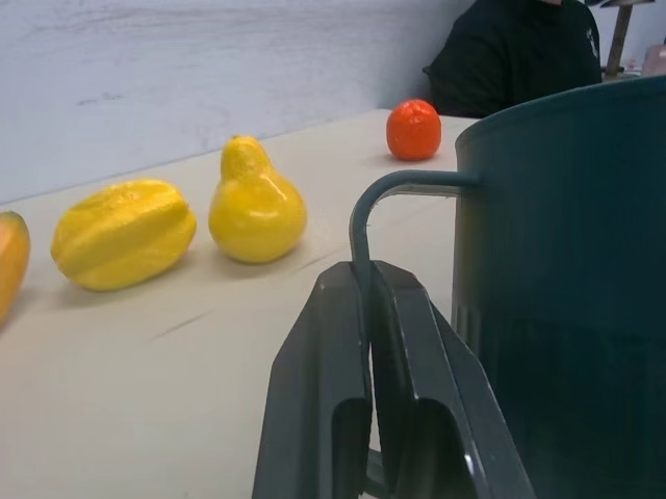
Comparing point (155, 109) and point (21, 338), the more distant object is point (155, 109).
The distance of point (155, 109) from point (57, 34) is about 130 millimetres.
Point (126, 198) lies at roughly 270 millimetres from the camera.
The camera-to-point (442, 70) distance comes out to 861 millimetres.
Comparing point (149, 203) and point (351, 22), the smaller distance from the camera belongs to point (149, 203).
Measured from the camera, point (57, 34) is 463 millimetres away.
